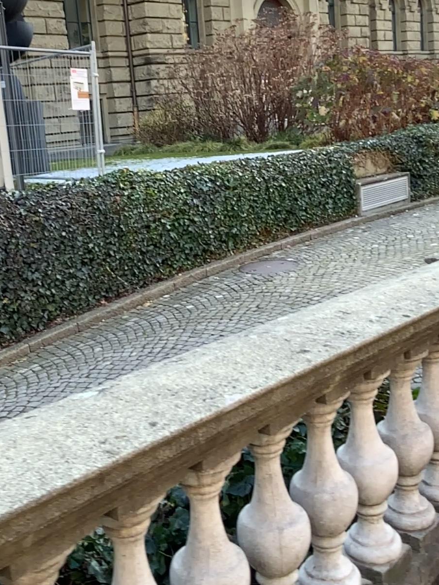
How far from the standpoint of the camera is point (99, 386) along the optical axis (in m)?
1.71

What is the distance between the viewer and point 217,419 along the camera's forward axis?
168 cm

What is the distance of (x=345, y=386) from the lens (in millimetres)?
2282

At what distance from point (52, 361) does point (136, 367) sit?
0.77ft

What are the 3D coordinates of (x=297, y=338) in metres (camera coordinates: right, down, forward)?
(0.20, 0.12, 2.03)

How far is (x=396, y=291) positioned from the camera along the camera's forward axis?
8.21 ft

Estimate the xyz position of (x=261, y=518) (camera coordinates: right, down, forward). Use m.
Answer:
(0.11, 0.59, 2.09)

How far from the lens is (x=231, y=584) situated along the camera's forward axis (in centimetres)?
195

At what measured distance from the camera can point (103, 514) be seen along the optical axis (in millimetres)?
1643

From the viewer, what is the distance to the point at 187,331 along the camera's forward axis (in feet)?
6.88

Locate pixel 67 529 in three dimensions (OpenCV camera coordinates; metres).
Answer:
(-0.29, 0.45, 1.51)

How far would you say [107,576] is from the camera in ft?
6.99

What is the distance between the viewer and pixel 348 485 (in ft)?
7.81
